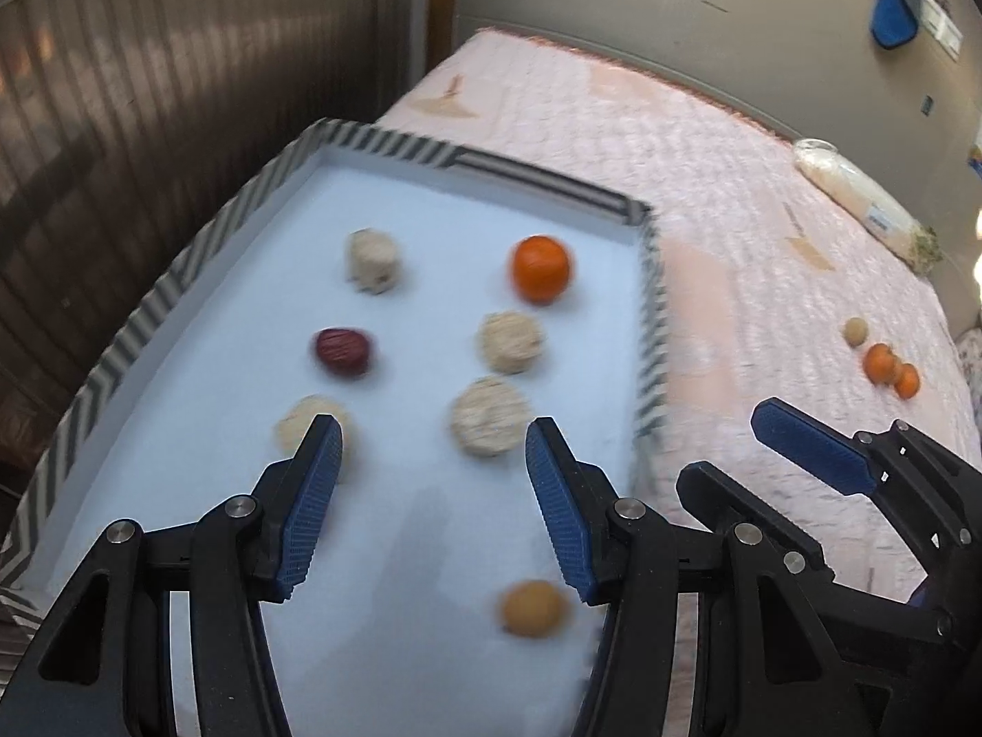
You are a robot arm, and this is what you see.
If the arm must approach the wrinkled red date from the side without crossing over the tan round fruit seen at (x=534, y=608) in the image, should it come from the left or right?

Left

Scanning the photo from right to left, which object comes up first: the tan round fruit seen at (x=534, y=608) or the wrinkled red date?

The tan round fruit

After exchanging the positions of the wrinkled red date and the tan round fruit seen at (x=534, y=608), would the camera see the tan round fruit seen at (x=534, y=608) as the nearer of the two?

No

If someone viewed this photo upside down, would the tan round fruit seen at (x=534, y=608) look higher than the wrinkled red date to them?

Yes

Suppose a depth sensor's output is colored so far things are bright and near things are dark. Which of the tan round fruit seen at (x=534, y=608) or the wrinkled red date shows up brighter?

The wrinkled red date

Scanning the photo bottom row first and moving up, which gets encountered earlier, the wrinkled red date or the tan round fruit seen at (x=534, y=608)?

The tan round fruit

